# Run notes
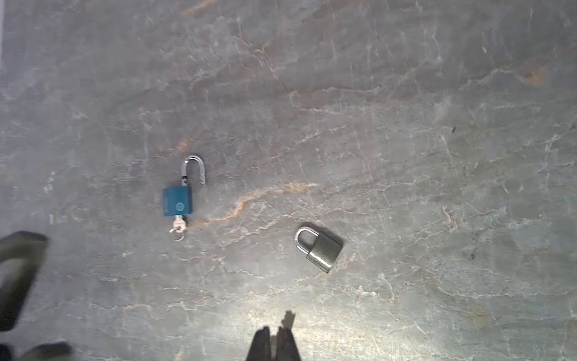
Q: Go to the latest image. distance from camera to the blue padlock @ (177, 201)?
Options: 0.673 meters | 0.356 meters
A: 0.356 meters
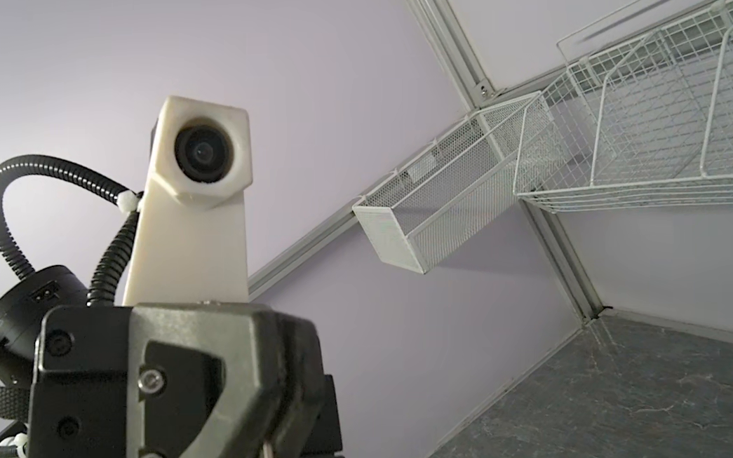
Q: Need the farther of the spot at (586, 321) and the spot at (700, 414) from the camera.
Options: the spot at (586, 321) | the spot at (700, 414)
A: the spot at (586, 321)
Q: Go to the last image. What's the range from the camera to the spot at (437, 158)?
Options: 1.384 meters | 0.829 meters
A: 0.829 meters
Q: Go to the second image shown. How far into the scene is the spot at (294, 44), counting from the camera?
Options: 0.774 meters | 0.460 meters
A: 0.774 meters
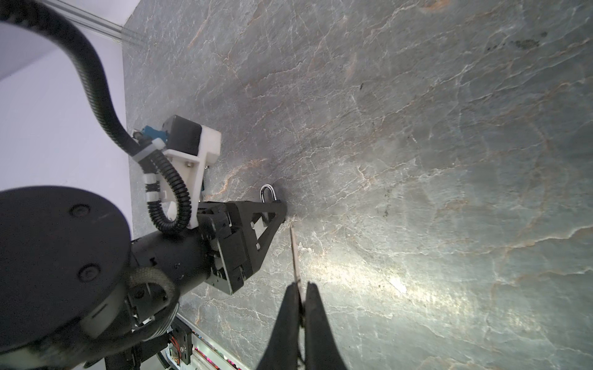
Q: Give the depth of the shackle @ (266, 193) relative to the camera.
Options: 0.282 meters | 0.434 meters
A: 0.282 meters
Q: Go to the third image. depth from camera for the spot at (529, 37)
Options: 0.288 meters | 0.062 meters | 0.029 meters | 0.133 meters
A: 0.133 meters
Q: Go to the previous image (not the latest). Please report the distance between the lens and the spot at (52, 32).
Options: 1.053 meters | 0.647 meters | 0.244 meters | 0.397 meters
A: 0.647 meters
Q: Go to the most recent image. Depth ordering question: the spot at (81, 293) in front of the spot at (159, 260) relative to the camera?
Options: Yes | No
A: Yes
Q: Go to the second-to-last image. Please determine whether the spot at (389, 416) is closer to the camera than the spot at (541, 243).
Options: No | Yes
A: Yes
